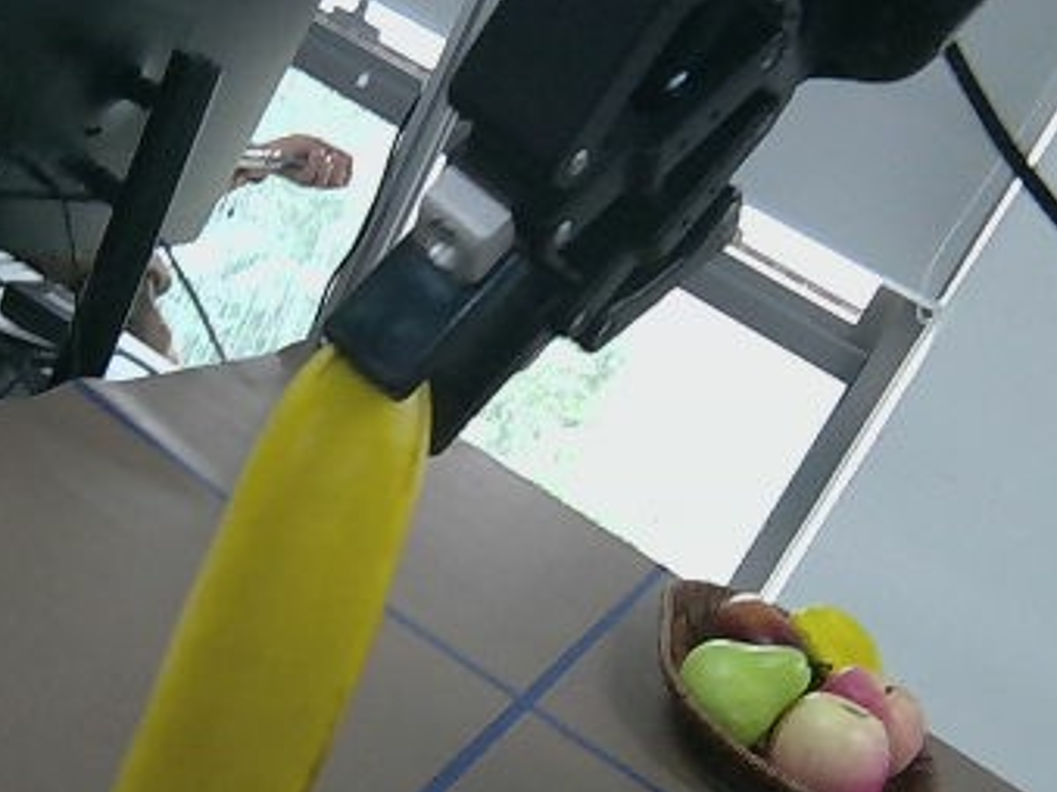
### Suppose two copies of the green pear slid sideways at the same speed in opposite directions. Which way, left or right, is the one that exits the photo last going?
Left.

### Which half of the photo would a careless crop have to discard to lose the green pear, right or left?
Right.

